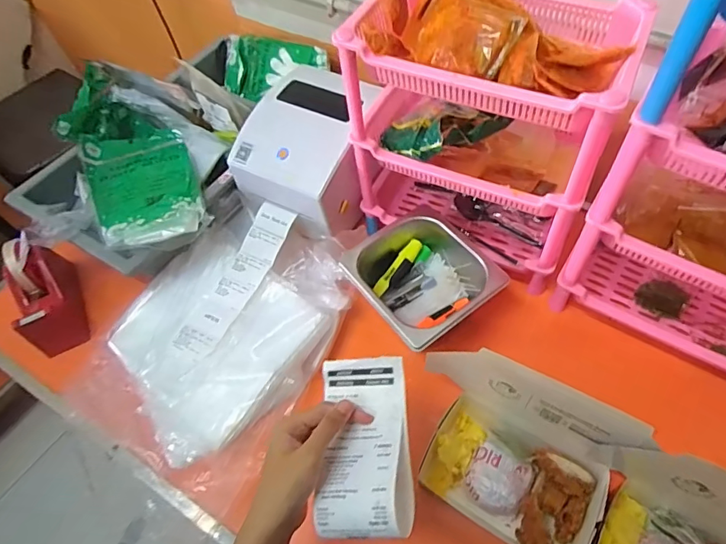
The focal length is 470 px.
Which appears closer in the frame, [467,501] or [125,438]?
[467,501]

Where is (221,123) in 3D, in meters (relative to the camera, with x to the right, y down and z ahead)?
(-0.229, -0.243, 0.786)

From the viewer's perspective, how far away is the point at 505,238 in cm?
73.4

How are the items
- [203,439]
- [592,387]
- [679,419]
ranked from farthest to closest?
[592,387], [679,419], [203,439]

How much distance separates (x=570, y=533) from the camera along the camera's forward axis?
498 millimetres

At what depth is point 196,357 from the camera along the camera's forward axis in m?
0.641

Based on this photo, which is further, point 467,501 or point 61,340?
point 61,340

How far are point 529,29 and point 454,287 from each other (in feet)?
1.110

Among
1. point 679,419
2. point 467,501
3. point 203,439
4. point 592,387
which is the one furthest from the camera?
point 592,387

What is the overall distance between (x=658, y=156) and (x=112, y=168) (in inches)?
28.97

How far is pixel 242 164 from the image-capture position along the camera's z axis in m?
0.687

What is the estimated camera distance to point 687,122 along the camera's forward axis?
17.85 inches

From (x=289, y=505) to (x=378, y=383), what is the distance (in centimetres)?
13.1

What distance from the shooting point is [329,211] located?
678mm

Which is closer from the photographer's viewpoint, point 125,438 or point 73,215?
point 125,438

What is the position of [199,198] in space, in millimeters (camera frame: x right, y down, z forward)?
(-240, -108, 711)

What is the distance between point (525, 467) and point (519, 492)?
0.028 meters

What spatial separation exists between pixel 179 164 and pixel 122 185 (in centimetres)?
8.5

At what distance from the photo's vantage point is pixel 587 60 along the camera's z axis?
0.450m

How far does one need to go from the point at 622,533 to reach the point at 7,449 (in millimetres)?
1646

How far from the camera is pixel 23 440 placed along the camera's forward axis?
146.3cm

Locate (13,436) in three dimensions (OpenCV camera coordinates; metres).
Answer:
(-1.022, 0.483, 1.463)

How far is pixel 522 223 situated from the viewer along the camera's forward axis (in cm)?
73.6
